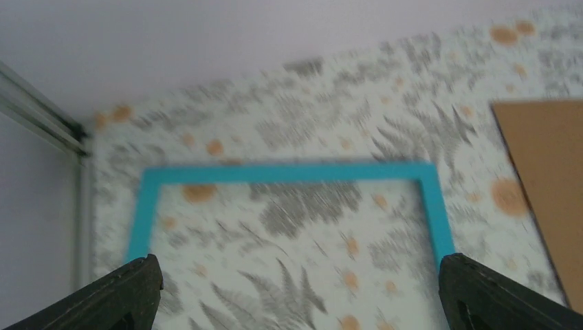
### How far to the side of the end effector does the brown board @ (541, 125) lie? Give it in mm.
Compared with the fingertips, the brown board sits off to the side by 314 millimetres right.

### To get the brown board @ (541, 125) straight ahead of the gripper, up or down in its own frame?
In the gripper's own frame, the vertical direction toward the brown board @ (541, 125) is down.

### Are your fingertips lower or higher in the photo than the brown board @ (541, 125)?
The fingertips are lower in the photo.

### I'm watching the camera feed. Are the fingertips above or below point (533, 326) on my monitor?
In the photo, the fingertips are above point (533, 326).

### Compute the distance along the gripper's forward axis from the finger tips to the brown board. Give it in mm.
The fingertips would draw even with the brown board after a forward move of 296 millimetres.

